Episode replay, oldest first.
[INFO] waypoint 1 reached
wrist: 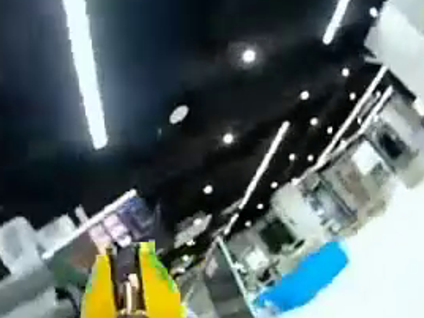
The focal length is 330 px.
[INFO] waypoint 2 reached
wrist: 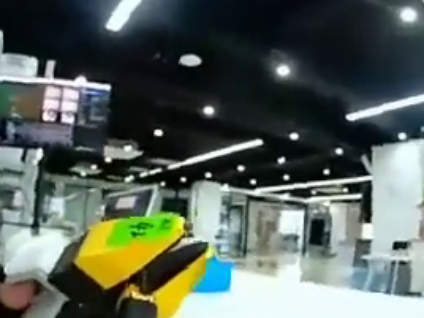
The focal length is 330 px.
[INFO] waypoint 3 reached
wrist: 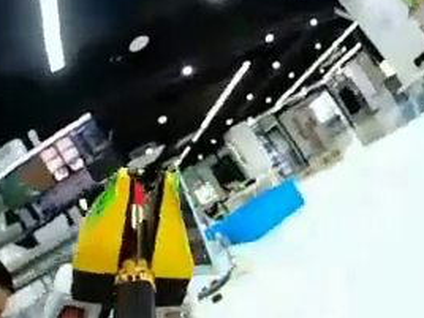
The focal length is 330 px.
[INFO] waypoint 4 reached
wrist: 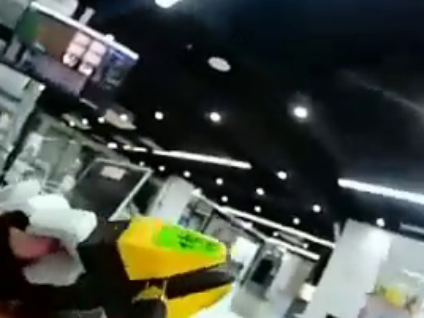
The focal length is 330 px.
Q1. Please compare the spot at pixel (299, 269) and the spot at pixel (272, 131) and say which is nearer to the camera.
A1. the spot at pixel (272, 131)

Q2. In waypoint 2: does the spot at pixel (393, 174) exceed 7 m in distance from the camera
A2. no

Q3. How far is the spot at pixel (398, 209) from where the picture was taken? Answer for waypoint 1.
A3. roughly 1.00 m

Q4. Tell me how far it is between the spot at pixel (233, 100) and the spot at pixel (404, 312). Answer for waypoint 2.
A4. roughly 4.25 m

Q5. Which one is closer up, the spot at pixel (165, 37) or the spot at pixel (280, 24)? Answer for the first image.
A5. the spot at pixel (165, 37)

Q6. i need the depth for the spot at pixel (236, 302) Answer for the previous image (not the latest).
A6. roughly 0.50 m

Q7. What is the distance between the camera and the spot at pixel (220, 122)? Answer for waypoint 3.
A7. roughly 5.94 m

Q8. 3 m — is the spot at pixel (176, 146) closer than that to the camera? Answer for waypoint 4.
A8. no

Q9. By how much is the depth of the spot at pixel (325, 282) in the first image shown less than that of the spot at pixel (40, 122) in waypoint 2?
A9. 0.75 m

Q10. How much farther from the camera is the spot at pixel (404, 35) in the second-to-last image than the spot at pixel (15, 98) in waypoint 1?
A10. 1.97 m

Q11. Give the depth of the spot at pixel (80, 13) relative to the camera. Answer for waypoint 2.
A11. roughly 3.07 m

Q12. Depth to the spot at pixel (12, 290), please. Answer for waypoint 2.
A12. roughly 0.15 m

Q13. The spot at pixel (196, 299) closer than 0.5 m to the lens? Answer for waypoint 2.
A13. no

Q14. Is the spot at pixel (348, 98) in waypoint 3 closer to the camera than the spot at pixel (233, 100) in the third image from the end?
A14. no

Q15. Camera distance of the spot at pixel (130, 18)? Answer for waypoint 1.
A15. roughly 2.47 m

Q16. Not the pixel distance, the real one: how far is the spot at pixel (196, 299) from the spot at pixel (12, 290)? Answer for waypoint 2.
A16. roughly 0.77 m

